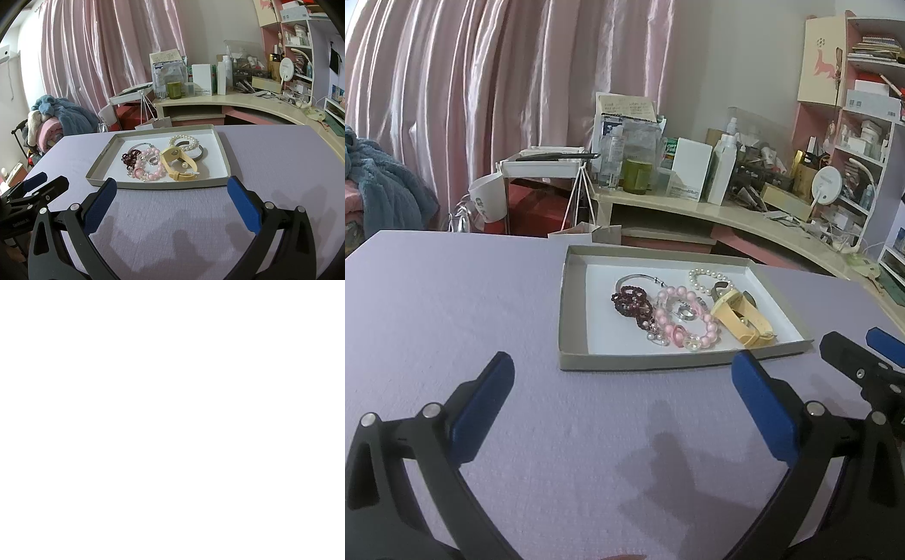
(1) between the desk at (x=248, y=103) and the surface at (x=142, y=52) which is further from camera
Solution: It's the surface at (x=142, y=52).
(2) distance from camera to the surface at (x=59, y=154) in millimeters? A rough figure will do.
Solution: The camera is 399 mm from the surface at (x=59, y=154).
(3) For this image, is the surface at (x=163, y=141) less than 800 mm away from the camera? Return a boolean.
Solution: true
